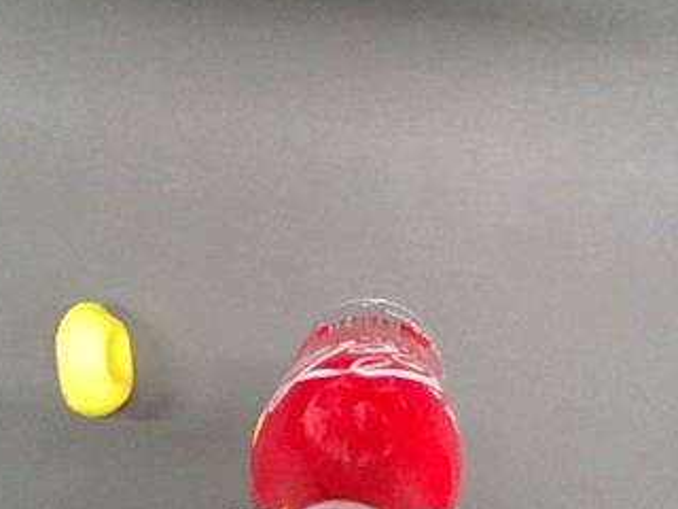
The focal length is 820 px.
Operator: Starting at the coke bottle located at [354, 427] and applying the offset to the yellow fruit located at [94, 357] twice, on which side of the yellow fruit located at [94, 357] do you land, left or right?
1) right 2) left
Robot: 2)
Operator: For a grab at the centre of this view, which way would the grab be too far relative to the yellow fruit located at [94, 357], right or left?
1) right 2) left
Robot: 1)
